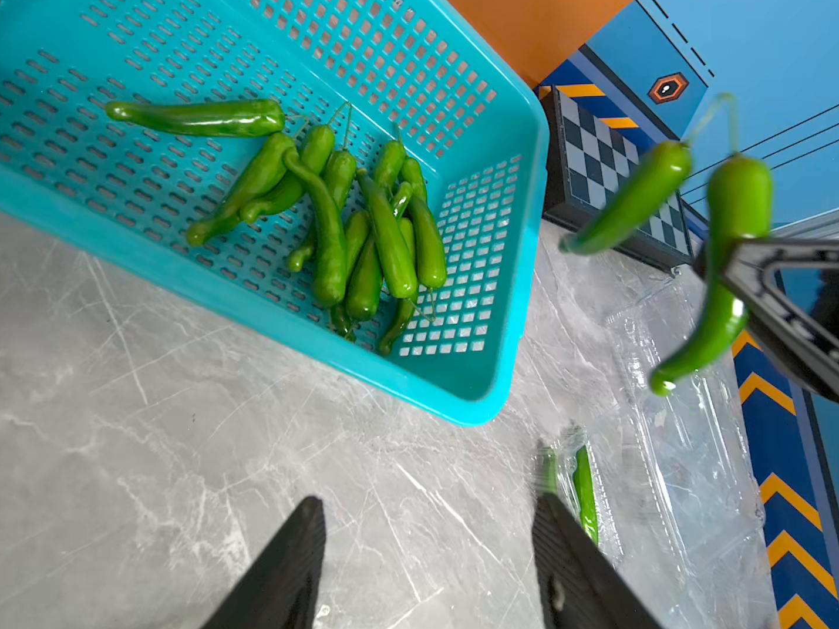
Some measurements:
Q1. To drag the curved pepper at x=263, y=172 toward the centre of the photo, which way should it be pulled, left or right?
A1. right

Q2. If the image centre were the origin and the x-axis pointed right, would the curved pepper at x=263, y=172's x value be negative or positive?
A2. negative

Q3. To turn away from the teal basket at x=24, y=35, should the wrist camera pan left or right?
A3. right

